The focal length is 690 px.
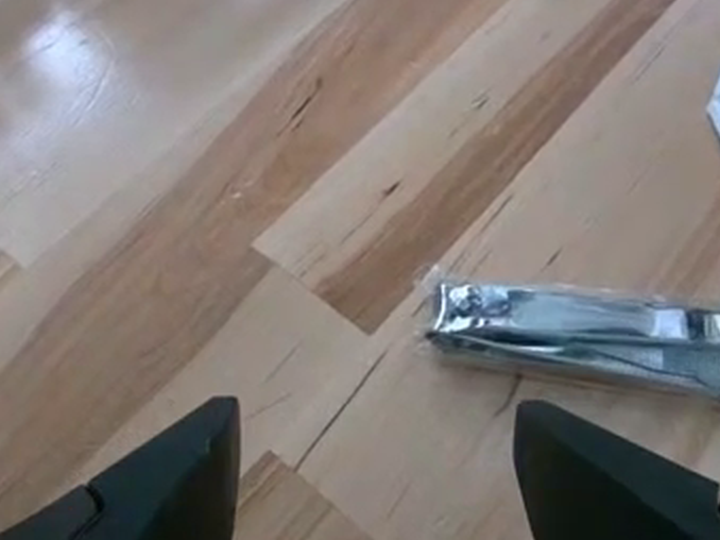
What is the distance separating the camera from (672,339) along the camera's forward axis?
0.578 feet

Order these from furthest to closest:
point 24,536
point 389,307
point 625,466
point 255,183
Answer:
point 255,183 > point 389,307 > point 625,466 > point 24,536

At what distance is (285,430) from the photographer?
0.17 meters

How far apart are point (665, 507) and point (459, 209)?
138mm

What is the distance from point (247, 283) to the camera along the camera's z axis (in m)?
0.19

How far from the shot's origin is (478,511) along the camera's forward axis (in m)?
0.16

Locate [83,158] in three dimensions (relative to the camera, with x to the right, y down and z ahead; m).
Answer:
(-0.086, -0.034, 0.210)

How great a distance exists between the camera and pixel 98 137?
214 millimetres

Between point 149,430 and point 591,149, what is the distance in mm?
150

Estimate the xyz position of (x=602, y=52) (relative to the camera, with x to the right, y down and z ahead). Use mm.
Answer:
(78, -70, 233)

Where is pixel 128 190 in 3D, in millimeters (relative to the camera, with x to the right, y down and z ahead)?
(-70, -24, 204)

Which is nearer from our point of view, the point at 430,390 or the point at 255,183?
the point at 430,390

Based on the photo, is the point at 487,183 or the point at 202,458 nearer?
the point at 202,458

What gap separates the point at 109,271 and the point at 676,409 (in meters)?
0.15

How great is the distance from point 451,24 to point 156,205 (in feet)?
0.38

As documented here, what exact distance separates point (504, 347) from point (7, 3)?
0.21m

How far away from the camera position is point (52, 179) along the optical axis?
0.20 m

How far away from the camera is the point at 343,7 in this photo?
24.3 cm

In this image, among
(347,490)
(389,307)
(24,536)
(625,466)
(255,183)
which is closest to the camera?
(24,536)

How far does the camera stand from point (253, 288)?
187 mm

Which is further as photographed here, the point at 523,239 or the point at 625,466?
the point at 523,239

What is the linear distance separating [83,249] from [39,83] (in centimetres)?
7.0

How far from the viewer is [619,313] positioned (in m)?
0.18
